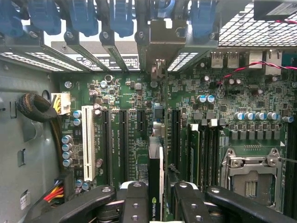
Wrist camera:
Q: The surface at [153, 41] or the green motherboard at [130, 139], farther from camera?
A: the green motherboard at [130, 139]
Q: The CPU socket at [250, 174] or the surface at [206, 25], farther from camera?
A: the CPU socket at [250, 174]
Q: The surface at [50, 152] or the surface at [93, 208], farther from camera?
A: the surface at [50, 152]
